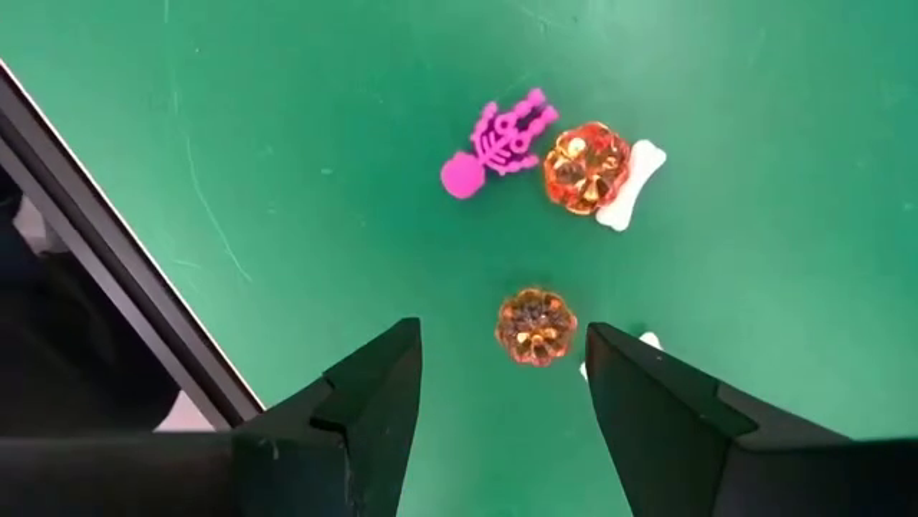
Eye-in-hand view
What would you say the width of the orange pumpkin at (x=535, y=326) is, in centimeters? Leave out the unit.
2.0
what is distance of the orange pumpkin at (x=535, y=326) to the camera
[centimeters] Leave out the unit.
12.1
